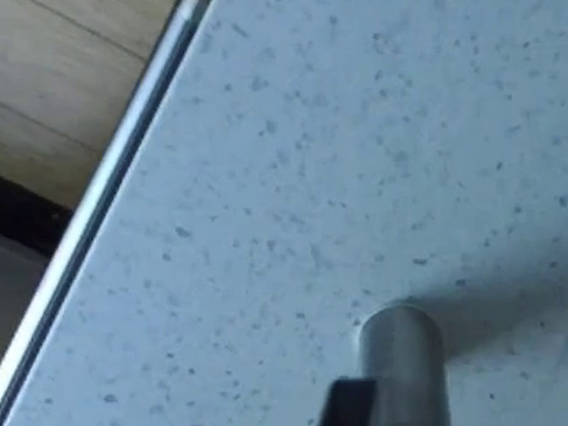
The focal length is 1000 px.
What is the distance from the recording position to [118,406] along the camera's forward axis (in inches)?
15.59

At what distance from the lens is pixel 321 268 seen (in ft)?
1.205

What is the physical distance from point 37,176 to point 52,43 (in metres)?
0.193

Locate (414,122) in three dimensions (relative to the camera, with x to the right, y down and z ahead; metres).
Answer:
(0.045, -0.031, 0.344)

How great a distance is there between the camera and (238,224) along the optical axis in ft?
1.193

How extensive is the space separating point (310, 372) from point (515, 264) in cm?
8.9

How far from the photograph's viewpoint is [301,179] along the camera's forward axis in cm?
35.5

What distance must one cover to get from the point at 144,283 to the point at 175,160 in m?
0.049

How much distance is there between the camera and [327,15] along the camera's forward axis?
334 millimetres

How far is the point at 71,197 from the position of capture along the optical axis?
4.842ft

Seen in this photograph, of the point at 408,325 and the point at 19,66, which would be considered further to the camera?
the point at 19,66

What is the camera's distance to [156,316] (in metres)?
0.380

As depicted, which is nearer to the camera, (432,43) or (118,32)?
(432,43)

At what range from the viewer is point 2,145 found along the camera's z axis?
1.454 m

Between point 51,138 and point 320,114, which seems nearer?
point 320,114

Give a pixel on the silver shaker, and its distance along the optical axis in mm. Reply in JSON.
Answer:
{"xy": [417, 398], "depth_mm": 315}

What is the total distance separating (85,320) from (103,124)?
3.496 ft

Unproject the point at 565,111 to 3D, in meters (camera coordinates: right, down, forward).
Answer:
(0.096, -0.035, 0.337)
